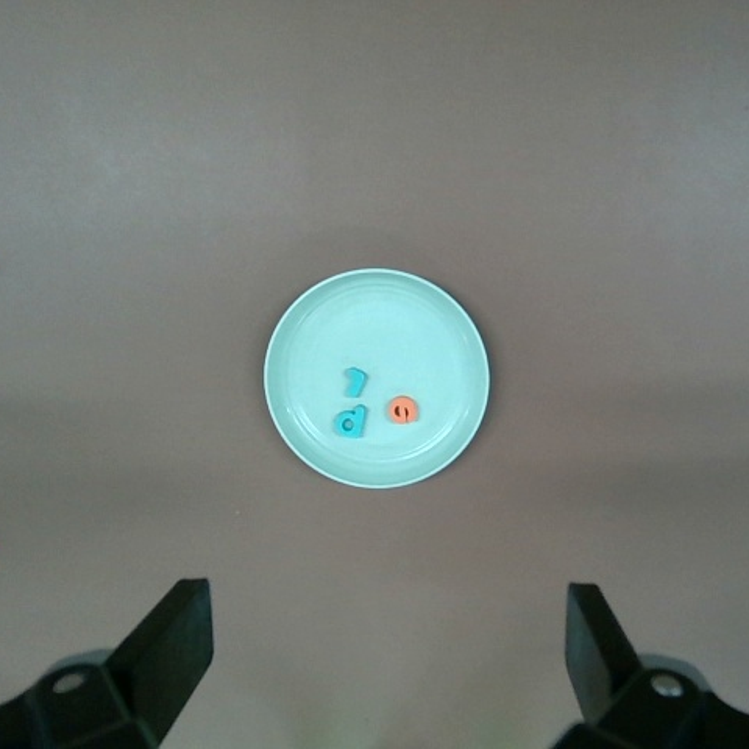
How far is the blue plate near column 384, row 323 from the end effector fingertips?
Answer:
Looks like 39.4 cm.
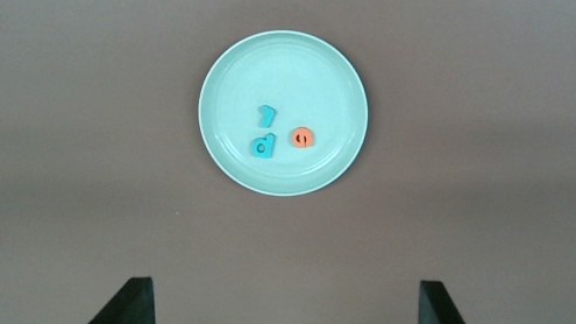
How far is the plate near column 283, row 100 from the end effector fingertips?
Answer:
Looks like 39.3 cm.
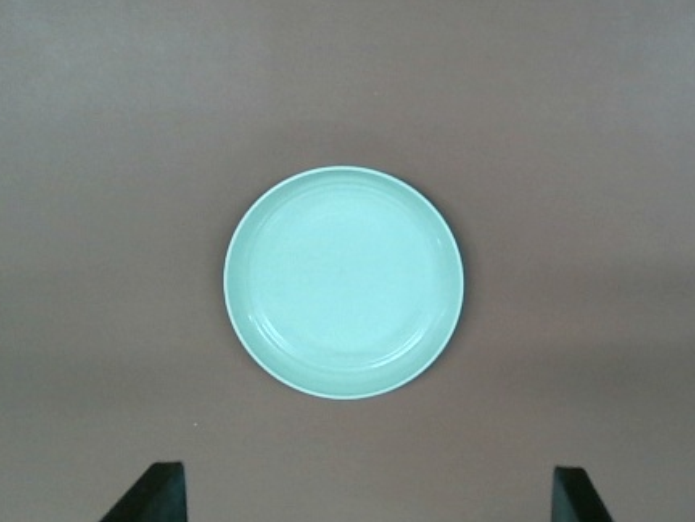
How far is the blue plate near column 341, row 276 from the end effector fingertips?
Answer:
Looks like 37.7 cm.
